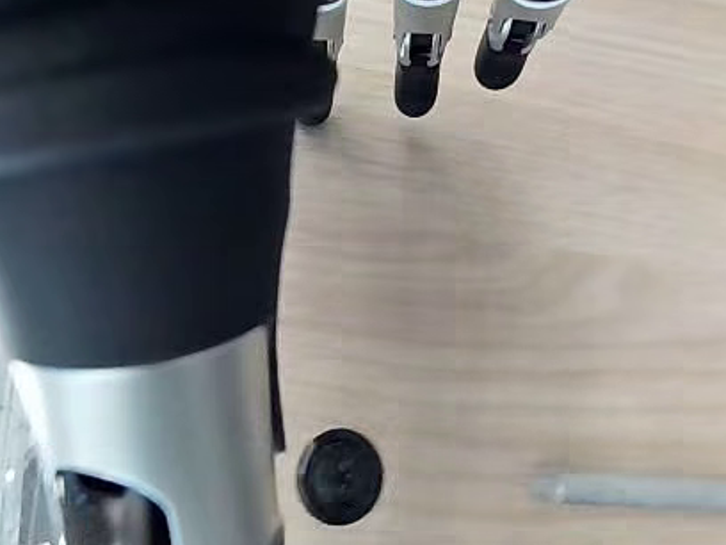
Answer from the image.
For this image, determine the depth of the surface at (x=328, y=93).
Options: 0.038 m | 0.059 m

0.059 m

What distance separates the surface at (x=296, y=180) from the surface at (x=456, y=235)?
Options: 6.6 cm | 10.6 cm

6.6 cm

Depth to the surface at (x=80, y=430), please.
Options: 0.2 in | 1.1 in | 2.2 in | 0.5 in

2.2 in

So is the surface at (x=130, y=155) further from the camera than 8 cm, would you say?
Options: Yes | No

No

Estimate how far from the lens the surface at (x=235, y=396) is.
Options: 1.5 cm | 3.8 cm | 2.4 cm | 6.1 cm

6.1 cm

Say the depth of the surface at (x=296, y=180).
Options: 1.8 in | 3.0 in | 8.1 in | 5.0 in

8.1 in

